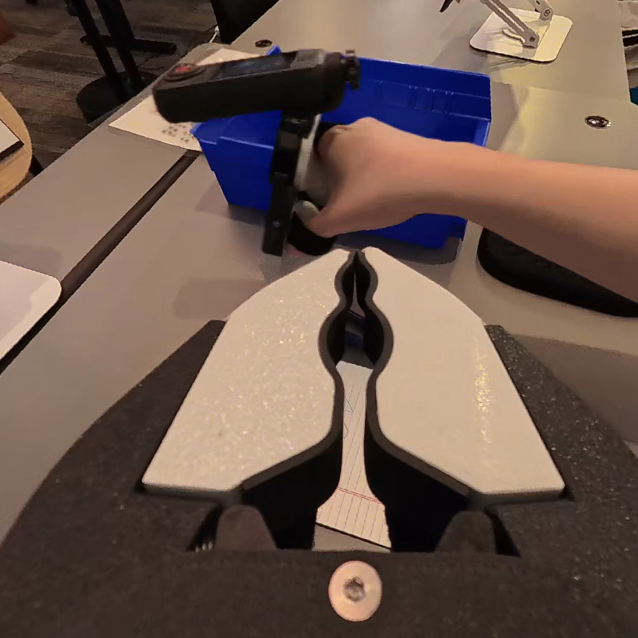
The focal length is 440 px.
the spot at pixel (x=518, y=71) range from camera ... 29 inches
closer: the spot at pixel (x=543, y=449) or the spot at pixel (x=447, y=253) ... the spot at pixel (x=543, y=449)
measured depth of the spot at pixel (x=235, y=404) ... 3 inches
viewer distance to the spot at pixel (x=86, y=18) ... 68 inches
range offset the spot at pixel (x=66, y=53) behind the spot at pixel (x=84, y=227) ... 74 inches
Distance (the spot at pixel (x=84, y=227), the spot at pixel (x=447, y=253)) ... 16 inches
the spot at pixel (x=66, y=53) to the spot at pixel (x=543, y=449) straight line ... 122 inches
